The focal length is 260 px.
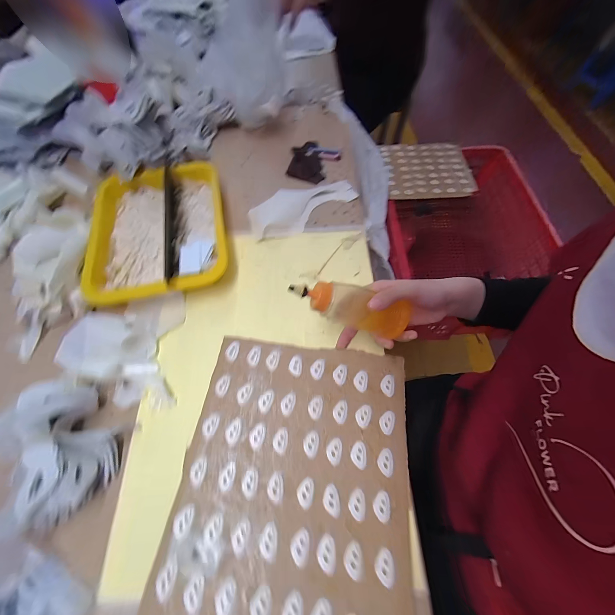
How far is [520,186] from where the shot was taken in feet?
2.81

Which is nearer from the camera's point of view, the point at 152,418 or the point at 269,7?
the point at 152,418

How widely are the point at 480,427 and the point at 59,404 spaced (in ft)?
1.60

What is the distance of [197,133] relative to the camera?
0.56m

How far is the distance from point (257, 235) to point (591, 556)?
476mm

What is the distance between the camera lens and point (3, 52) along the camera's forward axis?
0.67 m

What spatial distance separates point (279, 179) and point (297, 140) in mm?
92

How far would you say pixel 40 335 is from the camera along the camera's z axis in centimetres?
35.0

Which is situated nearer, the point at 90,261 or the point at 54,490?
the point at 54,490

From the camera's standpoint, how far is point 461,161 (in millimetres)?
821

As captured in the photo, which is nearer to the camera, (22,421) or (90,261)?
(22,421)

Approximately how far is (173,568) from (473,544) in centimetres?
34.0

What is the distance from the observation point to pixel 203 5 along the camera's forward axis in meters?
1.04

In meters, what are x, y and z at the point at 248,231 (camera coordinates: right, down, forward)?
(-0.100, -0.130, 0.445)

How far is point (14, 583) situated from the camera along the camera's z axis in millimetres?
249

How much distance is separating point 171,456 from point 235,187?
431 mm

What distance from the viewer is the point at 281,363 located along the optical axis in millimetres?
341

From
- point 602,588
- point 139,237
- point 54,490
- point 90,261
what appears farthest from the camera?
point 139,237

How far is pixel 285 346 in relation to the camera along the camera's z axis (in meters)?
0.35

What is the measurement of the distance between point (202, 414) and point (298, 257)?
0.26 m

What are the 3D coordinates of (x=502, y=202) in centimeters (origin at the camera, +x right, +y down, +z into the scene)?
(65.6, -35.4, 87.7)

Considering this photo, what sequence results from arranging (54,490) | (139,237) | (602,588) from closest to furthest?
(602,588)
(54,490)
(139,237)

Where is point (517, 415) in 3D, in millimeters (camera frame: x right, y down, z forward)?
(220, 113, 275)
